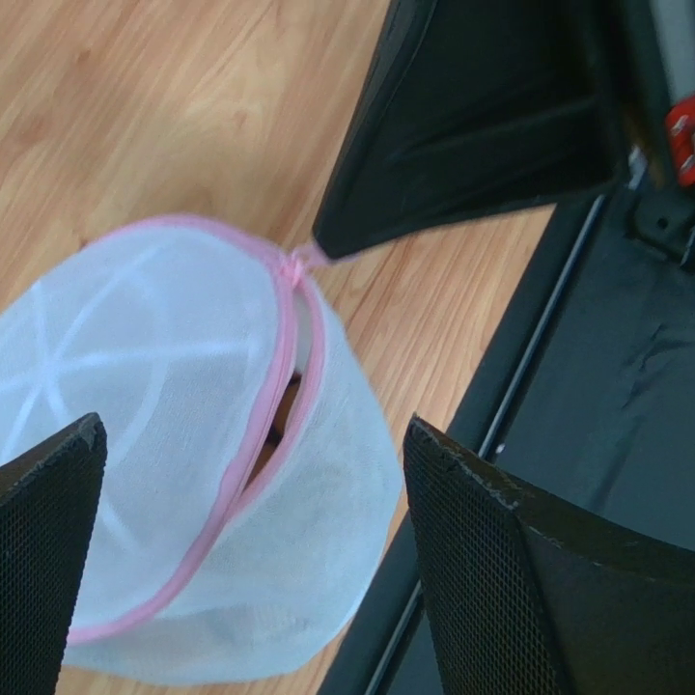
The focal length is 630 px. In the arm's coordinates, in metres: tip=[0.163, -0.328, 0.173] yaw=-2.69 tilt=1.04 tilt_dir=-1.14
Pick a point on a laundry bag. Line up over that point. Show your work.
Laundry bag: at (176, 336)
Going straight down, the gripper lands at: (249, 438)
Error right in the image ~ -0.023 m
Error up in the image ~ 0.032 m
Image right, in the arm's axes = (cos(yaw), sin(yaw)) = (cos(-2.69), sin(-2.69)) = (-0.900, -0.436)
Image up, in the arm's axes = (-sin(yaw), cos(yaw)) = (0.436, -0.900)
Move = error right * image right + error up * image up = -0.023 * (-0.900, -0.436) + 0.032 * (0.436, -0.900) = (0.035, -0.019) m
New position = tip + move = (0.163, -0.328) + (0.035, -0.019) = (0.198, -0.347) m
Distance to move = sqrt(0.035**2 + (-0.019)**2) = 0.040 m
Lined up before moving (within 0.02 m)? 0.040 >= 0.02, so no
